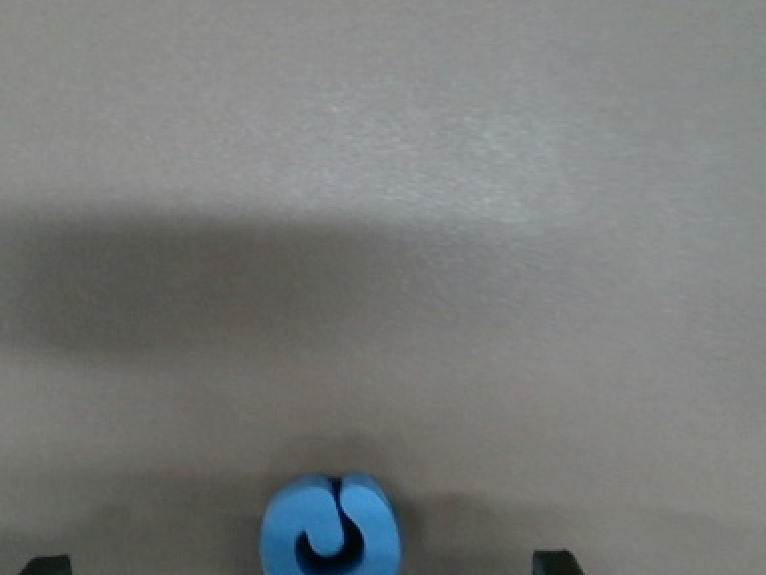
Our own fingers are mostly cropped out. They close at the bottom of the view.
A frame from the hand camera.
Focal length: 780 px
[request] Measured only along the gripper's pointing direction, how far away from the fingertips is the round blue letter?
[reply] 11 millimeters
[request] what's the side-to-side gap from the fingers to the round blue letter
[reply] right: 5 millimeters
